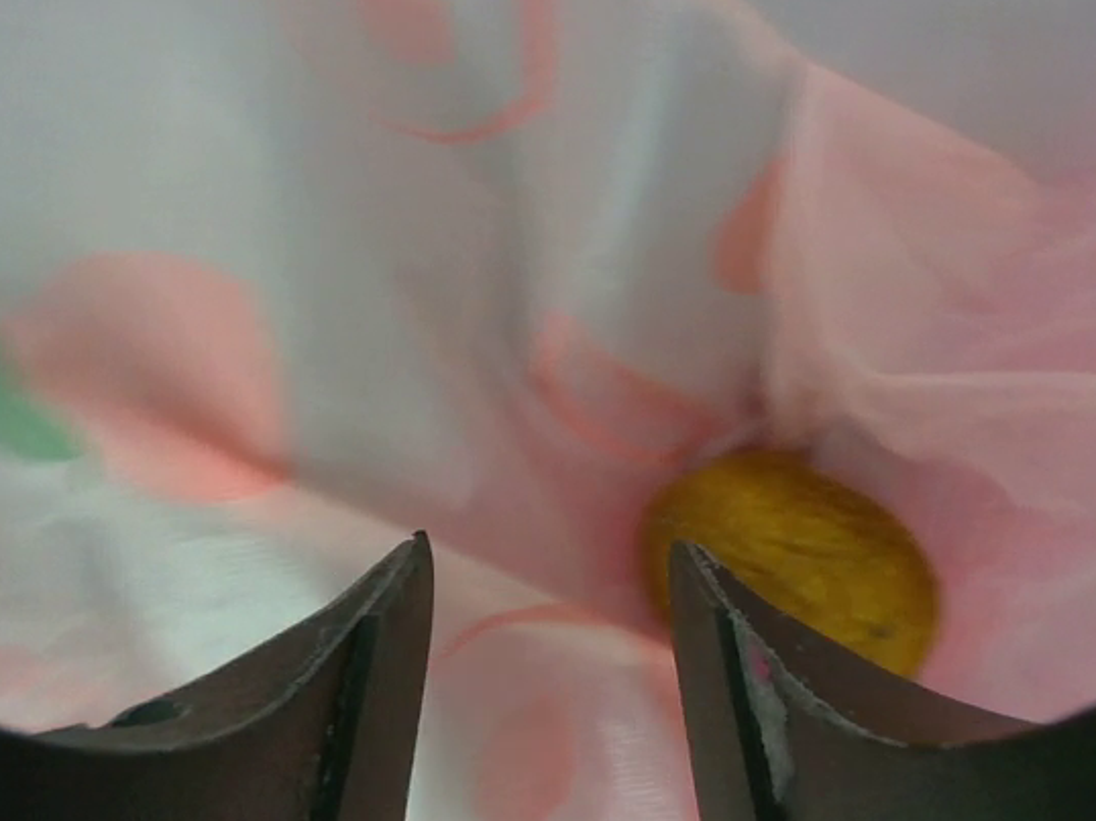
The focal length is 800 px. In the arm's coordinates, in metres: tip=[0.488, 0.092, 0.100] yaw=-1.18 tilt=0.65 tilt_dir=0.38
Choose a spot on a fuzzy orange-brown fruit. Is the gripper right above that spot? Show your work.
Fuzzy orange-brown fruit: at (830, 557)
Spot straight below the gripper: (550, 463)
Offset right in the image ≈ 0.064 m
Offset up in the image ≈ -0.011 m
Image right, in the arm's axes = (cos(yaw), sin(yaw)) = (cos(-1.18), sin(-1.18)) = (0.381, -0.925)
Image up, in the arm's axes = (-sin(yaw), cos(yaw)) = (0.925, 0.381)
Move = offset right × image right + offset up × image up = 0.064 × (0.381, -0.925) + (-0.011) × (0.925, 0.381) = (0.014, -0.063) m
Goal = tip + move = (0.488, 0.092) + (0.014, -0.063) = (0.502, 0.029) m
Distance to move = √(0.014² + (-0.063)²) = 0.065 m
Lined up (within 0.02 m)? 0.065 ≥ 0.02, so no
